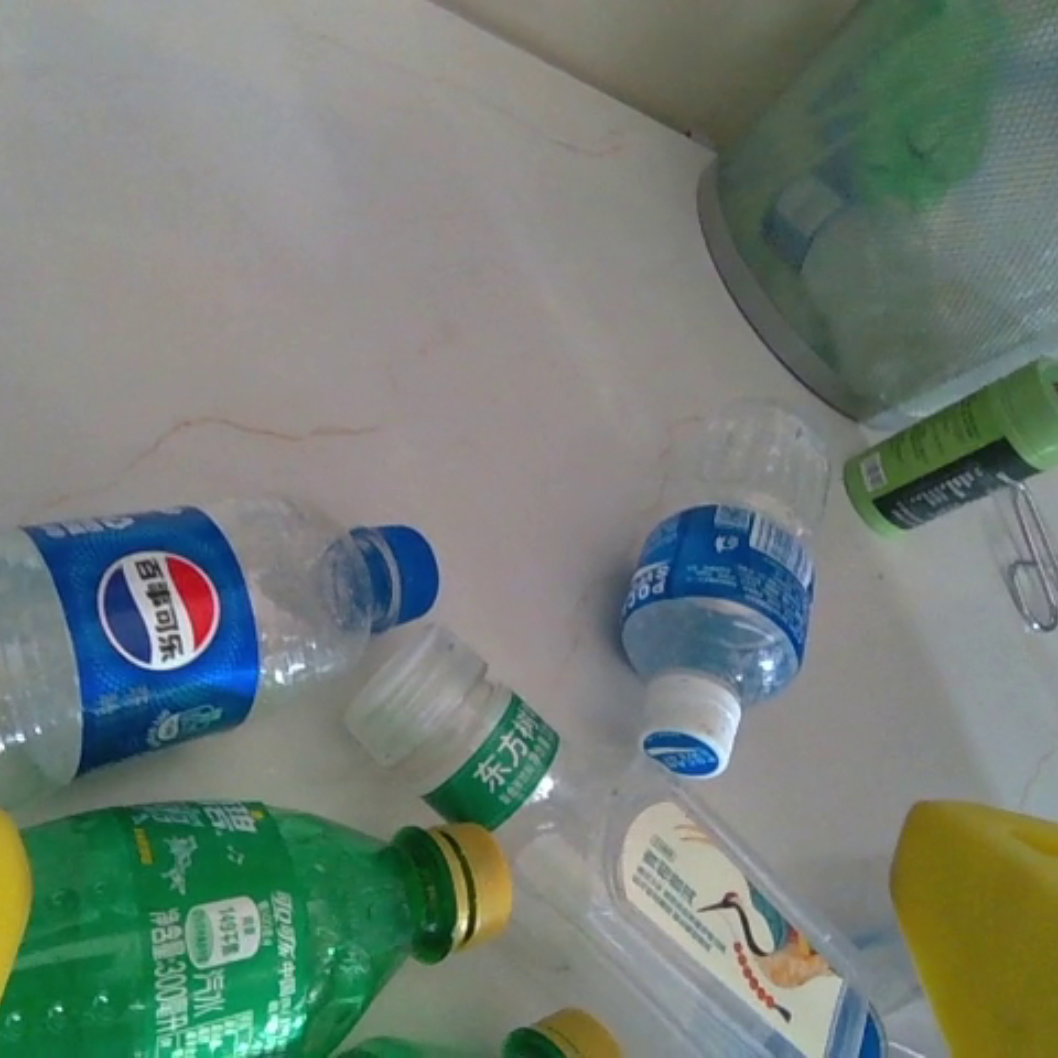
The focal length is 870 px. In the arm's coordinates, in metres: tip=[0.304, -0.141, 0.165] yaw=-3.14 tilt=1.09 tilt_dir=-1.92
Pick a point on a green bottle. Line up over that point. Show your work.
Green bottle: pixel (223, 926)
Spot straight below the gripper: (195, 928)
Error right in the image ≈ 0.006 m
Error up in the image ≈ 0.001 m
Image right, in the arm's axes = (cos(yaw), sin(yaw)) = (cos(-3.14), sin(-3.14)) = (-1.000, -0.002)
Image up, in the arm's axes = (-sin(yaw), cos(yaw)) = (0.002, -1.000)
Move = error right × image right + error up × image up = 0.006 × (-1.000, -0.002) + 0.001 × (0.002, -1.000) = (-0.006, -0.001) m
Goal = tip + move = (0.304, -0.141) + (-0.006, -0.001) = (0.298, -0.142) m
Length of the move = √((-0.006)² + (-0.001)²) = 0.006 m
Lined up to begin with (within 0.02 m)? 0.006 < 0.02, so yes
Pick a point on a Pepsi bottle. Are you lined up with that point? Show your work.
Pepsi bottle: pixel (67, 664)
Spot straight below the gripper: (195, 928)
Error right in the image ≈ -0.031 m
Error up in the image ≈ 0.047 m
Image right, in the arm's axes = (cos(yaw), sin(yaw)) = (cos(-3.14), sin(-3.14)) = (-1.000, -0.002)
Image up, in the arm's axes = (-sin(yaw), cos(yaw)) = (0.002, -1.000)
Move = error right × image right + error up × image up = -0.031 × (-1.000, -0.002) + 0.047 × (0.002, -1.000) = (0.031, -0.047) m
Goal = tip + move = (0.304, -0.141) + (0.031, -0.047) = (0.335, -0.188) m
Length of the move = √(0.031² + (-0.047)²) = 0.056 m
Lined up (within 0.02 m)? 0.056 ≥ 0.02, so no
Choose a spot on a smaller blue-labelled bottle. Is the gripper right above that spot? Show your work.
Smaller blue-labelled bottle: pixel (721, 583)
Spot straight below the gripper: (195, 928)
Error right in the image ≈ 0.163 m
Error up in the image ≈ 0.114 m
Image right, in the arm's axes = (cos(yaw), sin(yaw)) = (cos(-3.14), sin(-3.14)) = (-1.000, -0.002)
Image up, in the arm's axes = (-sin(yaw), cos(yaw)) = (0.002, -1.000)
Move = error right × image right + error up × image up = 0.163 × (-1.000, -0.002) + 0.114 × (0.002, -1.000) = (-0.163, -0.114) m
Goal = tip + move = (0.304, -0.141) + (-0.163, -0.114) = (0.141, -0.255) m
Length of the move = √((-0.163)² + (-0.114)²) = 0.199 m
Lined up (within 0.02 m)? 0.199 ≥ 0.02, so no
